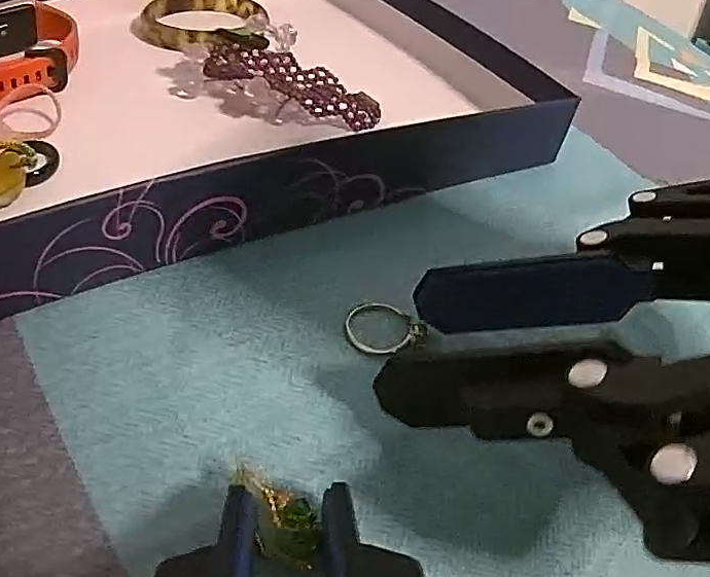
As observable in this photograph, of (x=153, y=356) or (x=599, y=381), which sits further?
(x=153, y=356)

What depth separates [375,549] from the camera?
0.096 metres

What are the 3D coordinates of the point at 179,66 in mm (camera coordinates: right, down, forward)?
(-73, -97, 253)

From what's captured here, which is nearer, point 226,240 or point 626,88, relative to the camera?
point 226,240

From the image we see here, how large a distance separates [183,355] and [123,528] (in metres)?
0.048

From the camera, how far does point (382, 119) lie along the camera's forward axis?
0.249 metres

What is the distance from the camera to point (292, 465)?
0.136 metres

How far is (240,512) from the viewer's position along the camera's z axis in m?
0.105

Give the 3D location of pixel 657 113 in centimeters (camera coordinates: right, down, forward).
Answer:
(17.6, -10.3, 32.9)

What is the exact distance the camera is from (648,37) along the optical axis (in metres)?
0.448

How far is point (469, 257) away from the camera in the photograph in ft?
0.653

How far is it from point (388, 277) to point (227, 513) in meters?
0.097

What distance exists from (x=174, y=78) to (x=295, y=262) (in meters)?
0.116

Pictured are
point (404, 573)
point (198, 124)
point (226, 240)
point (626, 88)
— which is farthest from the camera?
point (626, 88)

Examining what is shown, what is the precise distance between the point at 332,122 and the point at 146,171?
76mm

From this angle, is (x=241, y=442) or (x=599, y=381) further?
(x=241, y=442)

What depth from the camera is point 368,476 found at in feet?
0.452

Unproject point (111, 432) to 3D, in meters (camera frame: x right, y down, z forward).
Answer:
(-0.055, 0.032, 0.133)

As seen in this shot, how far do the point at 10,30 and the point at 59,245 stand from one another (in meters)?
0.163

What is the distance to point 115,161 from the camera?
199 mm

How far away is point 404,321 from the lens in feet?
0.570

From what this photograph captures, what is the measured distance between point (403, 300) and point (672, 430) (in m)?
0.098

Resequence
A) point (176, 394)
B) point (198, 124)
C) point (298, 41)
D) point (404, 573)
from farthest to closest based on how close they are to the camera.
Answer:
1. point (298, 41)
2. point (198, 124)
3. point (176, 394)
4. point (404, 573)
